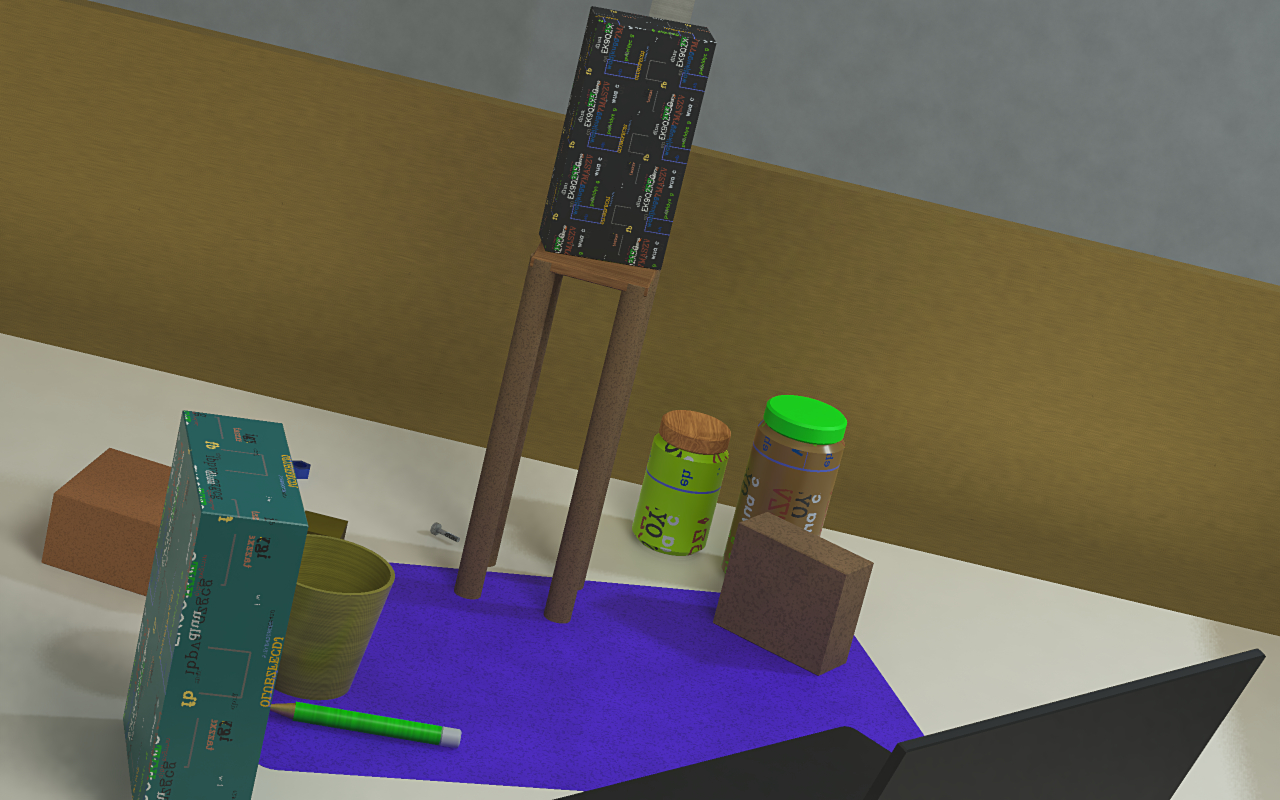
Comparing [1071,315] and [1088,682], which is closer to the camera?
[1088,682]

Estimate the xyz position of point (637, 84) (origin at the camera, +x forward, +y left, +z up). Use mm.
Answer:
(2309, 2, 221)

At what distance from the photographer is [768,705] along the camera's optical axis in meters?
2.369

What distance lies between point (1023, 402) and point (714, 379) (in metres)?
0.259

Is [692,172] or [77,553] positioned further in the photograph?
[692,172]

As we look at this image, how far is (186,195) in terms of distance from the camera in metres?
2.737

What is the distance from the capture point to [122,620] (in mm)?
2260

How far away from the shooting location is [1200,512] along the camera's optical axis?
2.779 m

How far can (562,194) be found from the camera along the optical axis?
91.79 inches

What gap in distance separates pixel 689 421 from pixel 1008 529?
0.367 m

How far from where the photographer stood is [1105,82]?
487.7cm

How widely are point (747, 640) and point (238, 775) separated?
0.577 meters

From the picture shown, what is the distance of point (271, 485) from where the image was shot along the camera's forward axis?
197.5cm

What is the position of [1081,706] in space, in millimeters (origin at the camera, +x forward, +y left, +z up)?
(1953, -262, -182)

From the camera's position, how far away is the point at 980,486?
9.131 feet

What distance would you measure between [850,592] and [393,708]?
0.381 meters

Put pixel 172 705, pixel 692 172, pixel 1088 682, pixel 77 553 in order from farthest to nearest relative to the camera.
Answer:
pixel 692 172
pixel 1088 682
pixel 77 553
pixel 172 705

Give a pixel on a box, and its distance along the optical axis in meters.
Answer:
(215, 611), 1.944 meters
